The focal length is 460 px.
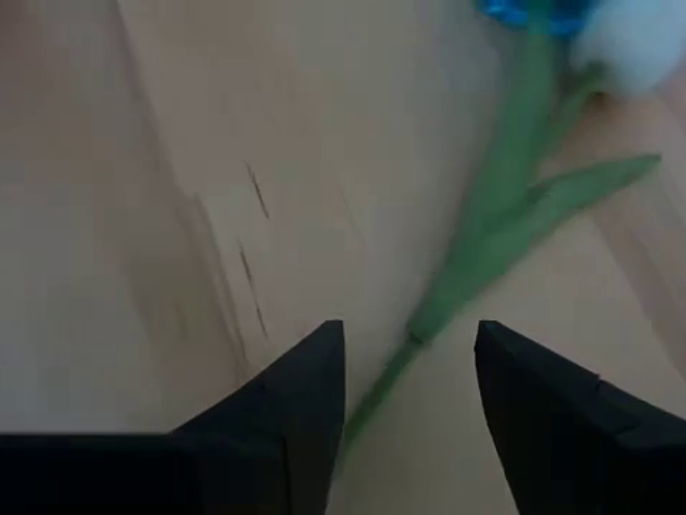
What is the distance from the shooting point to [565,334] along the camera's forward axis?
125mm

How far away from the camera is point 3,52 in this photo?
0.154 m

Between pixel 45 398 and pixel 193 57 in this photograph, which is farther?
pixel 193 57

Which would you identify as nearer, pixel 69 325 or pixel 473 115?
pixel 69 325

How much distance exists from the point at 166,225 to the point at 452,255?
0.269ft

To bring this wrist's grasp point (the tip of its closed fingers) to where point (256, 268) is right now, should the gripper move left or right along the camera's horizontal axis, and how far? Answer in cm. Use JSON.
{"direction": "left", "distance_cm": 4.1}

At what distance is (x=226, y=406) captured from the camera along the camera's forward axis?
0.211 ft

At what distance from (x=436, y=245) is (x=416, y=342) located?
29 millimetres

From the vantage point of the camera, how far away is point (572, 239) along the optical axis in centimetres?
13.4

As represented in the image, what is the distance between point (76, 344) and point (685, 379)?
0.539 ft

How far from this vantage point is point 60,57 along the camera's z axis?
0.154 m

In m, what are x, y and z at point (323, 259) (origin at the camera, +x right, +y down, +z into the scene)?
(-0.005, 0.001, 0.131)

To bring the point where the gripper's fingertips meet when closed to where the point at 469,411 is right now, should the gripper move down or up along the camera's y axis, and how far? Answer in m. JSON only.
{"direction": "down", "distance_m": 0.021}

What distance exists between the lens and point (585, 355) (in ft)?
0.403

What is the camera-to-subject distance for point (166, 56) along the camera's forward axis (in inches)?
6.09

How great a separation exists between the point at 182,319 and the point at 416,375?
0.210 ft

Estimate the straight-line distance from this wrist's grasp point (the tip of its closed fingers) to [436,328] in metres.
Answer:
0.019

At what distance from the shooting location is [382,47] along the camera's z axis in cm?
15.7

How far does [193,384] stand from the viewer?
120mm

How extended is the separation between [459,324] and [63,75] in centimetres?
14.6

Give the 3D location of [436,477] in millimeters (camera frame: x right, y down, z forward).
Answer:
(23, 55, 113)

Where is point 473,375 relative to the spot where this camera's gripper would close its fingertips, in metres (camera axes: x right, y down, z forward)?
(0.018, 0.013, 0.013)

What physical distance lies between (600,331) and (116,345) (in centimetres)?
13.2

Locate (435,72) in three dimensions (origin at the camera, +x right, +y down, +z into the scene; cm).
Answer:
(3.1, -6.3, 15.4)

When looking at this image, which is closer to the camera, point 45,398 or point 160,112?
point 45,398
